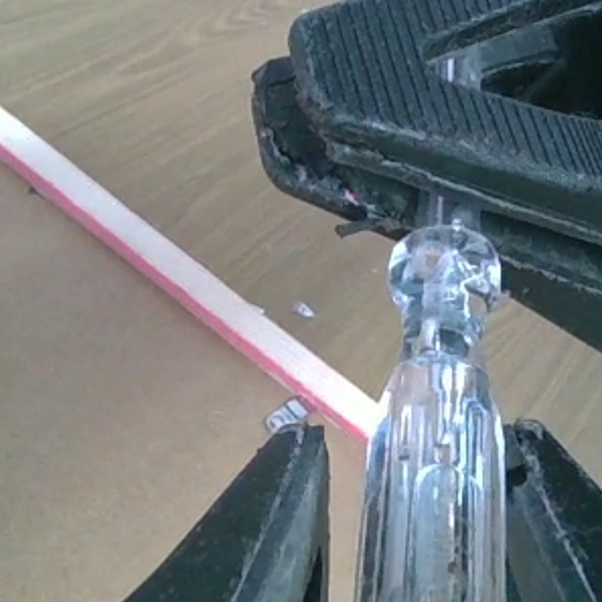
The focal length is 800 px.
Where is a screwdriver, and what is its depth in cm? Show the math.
Location: (432, 465)
Edges: (373, 431), (503, 431)
Apparent size = 503 - 373 = 130 px
Actual size: about 1.3 cm
Depth = focal length * actual size / apparent size = 800 * 1.3 / 130 = 8.0 cm
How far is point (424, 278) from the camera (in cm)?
9.1
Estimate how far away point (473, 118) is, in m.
0.092
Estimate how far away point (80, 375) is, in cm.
26.5
